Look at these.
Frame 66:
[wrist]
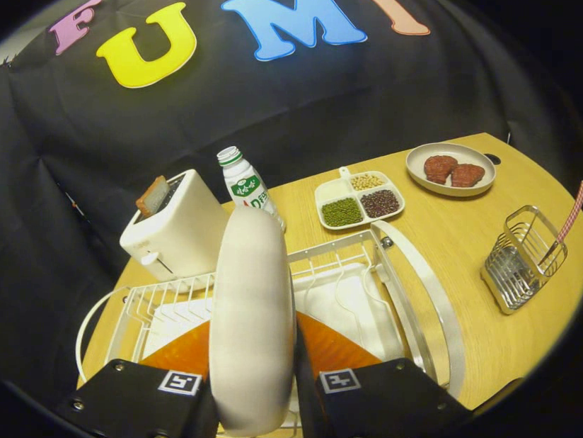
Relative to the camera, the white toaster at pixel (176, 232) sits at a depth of 295 millimetres.
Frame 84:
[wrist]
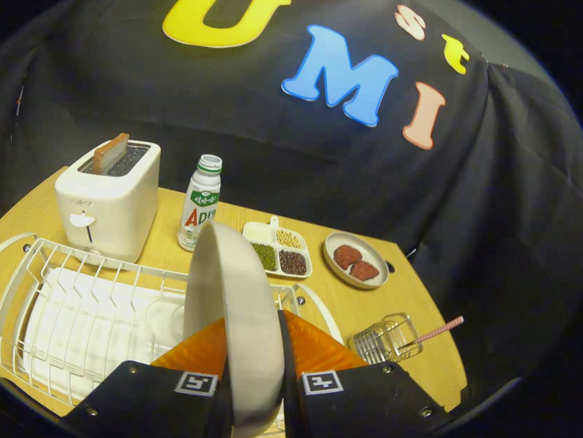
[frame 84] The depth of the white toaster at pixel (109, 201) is 216 millimetres.
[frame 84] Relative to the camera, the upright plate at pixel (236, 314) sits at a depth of 91 millimetres.
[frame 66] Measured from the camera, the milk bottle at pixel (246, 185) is 345 millimetres away.
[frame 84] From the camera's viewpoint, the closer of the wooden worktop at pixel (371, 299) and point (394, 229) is the wooden worktop at pixel (371, 299).
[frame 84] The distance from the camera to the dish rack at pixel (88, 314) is 201 millimetres.
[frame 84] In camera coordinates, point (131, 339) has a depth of 213 millimetres.
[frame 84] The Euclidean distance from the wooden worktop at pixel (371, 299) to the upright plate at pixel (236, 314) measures 487 millimetres.
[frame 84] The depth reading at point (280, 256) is 474 millimetres.
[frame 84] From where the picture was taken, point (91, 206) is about 207 millimetres away.
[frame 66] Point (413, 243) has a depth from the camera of 321 millimetres.
